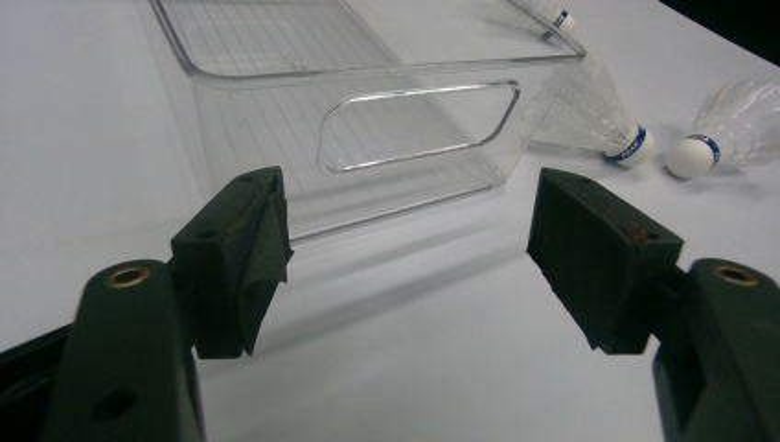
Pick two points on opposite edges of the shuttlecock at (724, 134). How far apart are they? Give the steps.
True size ≈ 5.7 cm
Edge pixels: (715, 91), (732, 168)
Apparent size = √((732 − 715)² + (168 − 91)²) = 79 px
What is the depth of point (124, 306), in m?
0.06
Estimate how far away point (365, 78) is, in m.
0.12
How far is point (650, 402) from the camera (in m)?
0.16
